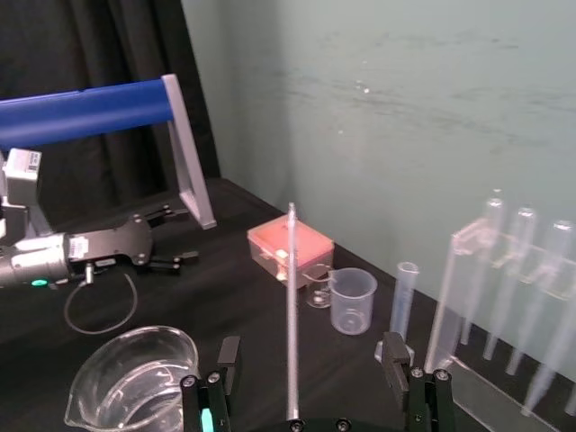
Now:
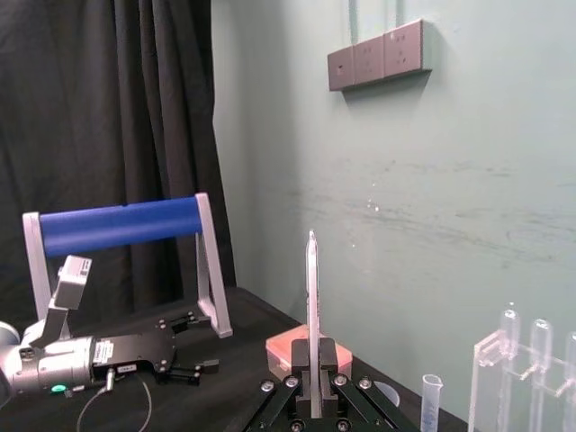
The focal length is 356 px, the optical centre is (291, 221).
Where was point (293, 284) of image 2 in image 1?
[280, 174]
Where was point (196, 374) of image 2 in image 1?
[176, 266]
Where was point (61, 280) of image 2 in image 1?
[8, 176]
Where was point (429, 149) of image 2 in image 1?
[430, 16]
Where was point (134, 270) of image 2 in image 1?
[113, 163]
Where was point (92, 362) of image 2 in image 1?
[68, 257]
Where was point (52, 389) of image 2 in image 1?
[32, 283]
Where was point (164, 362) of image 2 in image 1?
[142, 255]
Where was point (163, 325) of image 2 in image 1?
[138, 219]
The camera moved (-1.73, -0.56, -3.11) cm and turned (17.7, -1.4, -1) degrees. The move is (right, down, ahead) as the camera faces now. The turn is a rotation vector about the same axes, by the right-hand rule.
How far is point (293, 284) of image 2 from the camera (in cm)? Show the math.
Match in image 1: (280, 174)
Lens distortion: small
Without the rotation = (280, 174) rotated by (-17.7, 1.4, 1) degrees = (289, 285)
Parallax in x = 289 − 293 = -4 px, too small to triangulate
Depth ≈ 124.8 cm
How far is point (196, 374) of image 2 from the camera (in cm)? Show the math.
Match in image 1: (176, 266)
Lens distortion: small
Without the rotation = (176, 266) rotated by (-17.7, 1.4, 1) degrees = (174, 383)
Parallax in x = 174 − 196 = -22 px
Pixels from centre = 174 − 291 = -117 px
Depth = (focal length × move right − pixels from centre × move ahead) / parallax = (356 × (-1.73) − (-117) × (-3.11)) / (-22) = (-615.88 − 363.87) / (-22) = -979.75 / (-22) = 44.5 cm
